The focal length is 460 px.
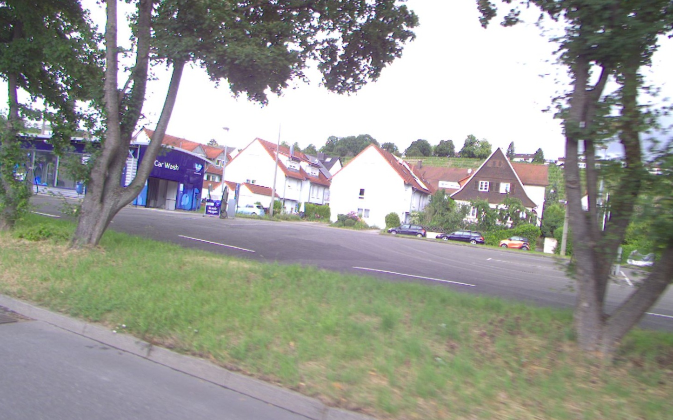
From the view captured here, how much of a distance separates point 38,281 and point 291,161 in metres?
57.9

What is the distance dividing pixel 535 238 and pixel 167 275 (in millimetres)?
44213

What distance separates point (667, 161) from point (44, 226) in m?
10.6

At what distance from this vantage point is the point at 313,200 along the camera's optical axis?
68.7m

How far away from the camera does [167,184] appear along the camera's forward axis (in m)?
36.2

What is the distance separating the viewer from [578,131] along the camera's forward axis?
446 cm

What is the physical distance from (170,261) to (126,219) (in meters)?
11.1

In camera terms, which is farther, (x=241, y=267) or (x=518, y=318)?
(x=241, y=267)

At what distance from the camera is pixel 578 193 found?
4.54 m

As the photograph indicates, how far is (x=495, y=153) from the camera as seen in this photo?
5118 cm

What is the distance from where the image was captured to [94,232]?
27.4 ft

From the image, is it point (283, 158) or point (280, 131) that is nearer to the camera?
point (280, 131)

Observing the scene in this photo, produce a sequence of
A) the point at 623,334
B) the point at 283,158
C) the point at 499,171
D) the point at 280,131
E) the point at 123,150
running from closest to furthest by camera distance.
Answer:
the point at 623,334 < the point at 123,150 < the point at 280,131 < the point at 499,171 < the point at 283,158

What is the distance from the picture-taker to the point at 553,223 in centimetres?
5102

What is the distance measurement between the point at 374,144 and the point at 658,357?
173 feet

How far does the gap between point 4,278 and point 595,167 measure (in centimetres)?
741

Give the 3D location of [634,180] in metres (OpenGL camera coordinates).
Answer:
(3.04, 0.29, -4.54)

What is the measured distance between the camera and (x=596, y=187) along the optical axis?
4554mm

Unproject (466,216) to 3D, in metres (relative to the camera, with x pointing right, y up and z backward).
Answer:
(14.18, -0.66, -49.35)

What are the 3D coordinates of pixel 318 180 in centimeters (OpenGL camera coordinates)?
(-261, 436, -6998)

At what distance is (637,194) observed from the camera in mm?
4564

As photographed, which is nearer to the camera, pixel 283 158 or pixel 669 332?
pixel 669 332

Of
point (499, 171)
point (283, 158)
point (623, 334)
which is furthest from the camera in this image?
point (283, 158)
